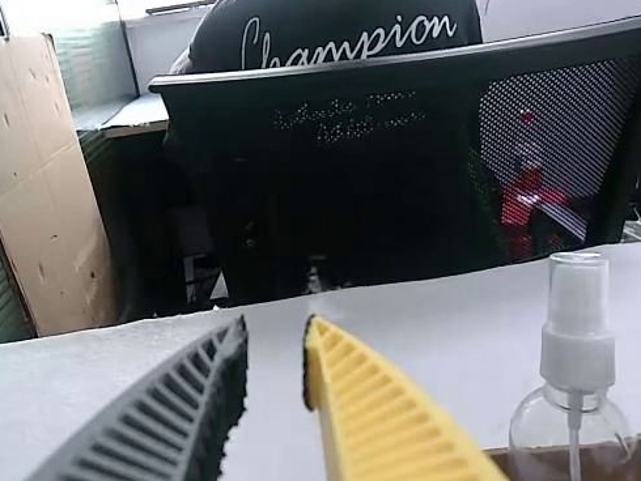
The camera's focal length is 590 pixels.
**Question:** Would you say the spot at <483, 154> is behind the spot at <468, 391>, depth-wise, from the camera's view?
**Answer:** yes

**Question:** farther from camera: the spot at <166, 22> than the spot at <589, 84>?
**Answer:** yes

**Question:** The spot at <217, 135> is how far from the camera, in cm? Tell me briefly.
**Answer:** The camera is 56.0 centimeters from the spot at <217, 135>.

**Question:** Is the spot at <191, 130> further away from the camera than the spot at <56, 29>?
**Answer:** no

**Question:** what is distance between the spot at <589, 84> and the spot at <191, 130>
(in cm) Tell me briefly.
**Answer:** My estimate is 37.2 centimeters.

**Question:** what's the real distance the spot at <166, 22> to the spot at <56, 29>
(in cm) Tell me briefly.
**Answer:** 51.4 centimeters or so.

